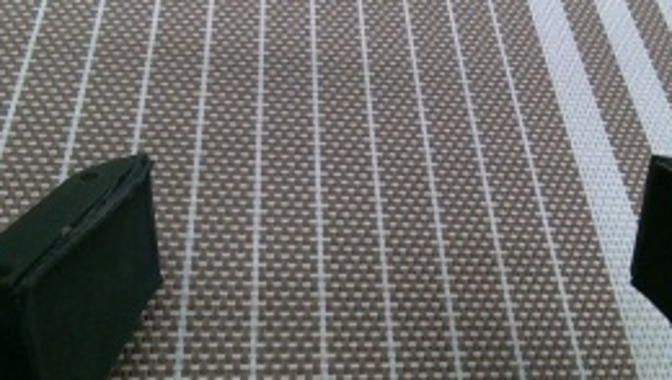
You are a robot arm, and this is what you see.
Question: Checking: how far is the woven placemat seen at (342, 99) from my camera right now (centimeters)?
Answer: Maybe 13.0 cm.

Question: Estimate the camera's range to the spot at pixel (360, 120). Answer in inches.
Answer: It's about 5.1 in away.

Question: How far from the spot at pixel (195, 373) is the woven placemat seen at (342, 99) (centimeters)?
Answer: Best guess: 6.6 cm.

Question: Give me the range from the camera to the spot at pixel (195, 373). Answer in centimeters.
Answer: Its depth is about 9.9 cm.

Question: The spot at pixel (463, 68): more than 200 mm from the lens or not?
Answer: No.

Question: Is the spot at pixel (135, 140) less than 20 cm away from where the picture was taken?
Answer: Yes.

